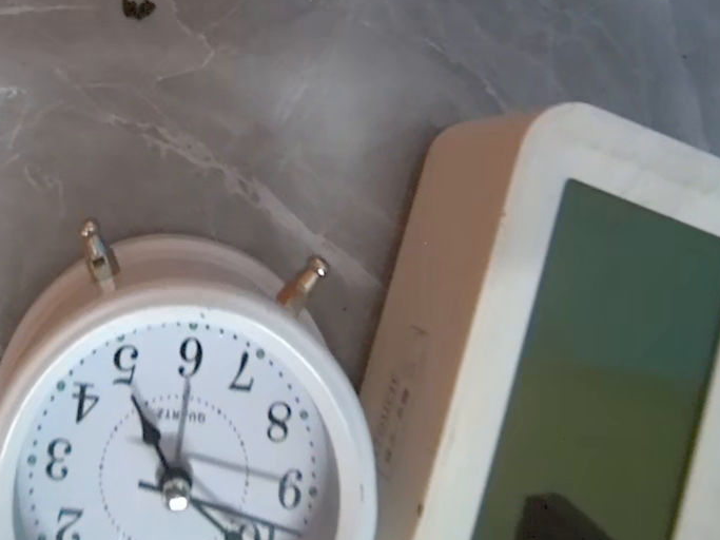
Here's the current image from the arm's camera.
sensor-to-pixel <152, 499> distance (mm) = 152
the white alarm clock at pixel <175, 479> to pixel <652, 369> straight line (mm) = 105
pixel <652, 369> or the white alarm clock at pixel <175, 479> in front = white alarm clock at pixel <175, 479>
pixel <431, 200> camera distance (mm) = 190
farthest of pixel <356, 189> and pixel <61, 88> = pixel <356, 189>
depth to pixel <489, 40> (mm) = 208
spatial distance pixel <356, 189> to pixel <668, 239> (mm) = 71
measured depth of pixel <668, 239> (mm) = 177
